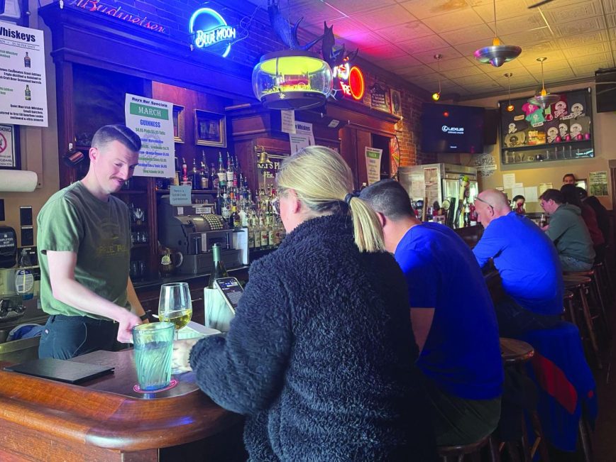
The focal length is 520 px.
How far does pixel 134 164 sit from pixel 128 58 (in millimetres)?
2073

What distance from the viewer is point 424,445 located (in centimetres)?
128

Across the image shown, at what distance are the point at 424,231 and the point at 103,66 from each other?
9.28 feet

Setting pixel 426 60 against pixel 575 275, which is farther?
pixel 426 60

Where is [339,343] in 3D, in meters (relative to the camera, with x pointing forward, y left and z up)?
(1.13, -0.07, -0.25)

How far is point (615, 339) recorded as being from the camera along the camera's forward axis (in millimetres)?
5266

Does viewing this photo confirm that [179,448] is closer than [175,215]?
Yes

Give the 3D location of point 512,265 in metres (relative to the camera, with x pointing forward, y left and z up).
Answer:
(3.20, -1.27, -0.22)

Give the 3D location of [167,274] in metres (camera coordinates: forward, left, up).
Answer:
(4.10, 1.11, -0.34)

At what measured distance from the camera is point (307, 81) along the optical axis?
3961 millimetres

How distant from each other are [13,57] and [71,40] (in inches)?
15.8

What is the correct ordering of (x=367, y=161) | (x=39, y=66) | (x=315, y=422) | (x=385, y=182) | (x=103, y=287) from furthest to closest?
1. (x=367, y=161)
2. (x=39, y=66)
3. (x=385, y=182)
4. (x=103, y=287)
5. (x=315, y=422)

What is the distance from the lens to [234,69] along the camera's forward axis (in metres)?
5.05

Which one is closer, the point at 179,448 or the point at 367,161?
the point at 179,448

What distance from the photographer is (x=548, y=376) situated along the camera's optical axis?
9.42ft

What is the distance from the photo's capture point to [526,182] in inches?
393

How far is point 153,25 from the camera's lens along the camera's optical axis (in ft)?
14.1

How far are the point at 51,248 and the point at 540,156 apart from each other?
964cm

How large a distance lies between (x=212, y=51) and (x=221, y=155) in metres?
0.96

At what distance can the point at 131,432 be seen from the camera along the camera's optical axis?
3.40 ft

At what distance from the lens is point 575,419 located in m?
2.80

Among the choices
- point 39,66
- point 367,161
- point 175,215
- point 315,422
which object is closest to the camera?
point 315,422

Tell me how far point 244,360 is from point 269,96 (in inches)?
122
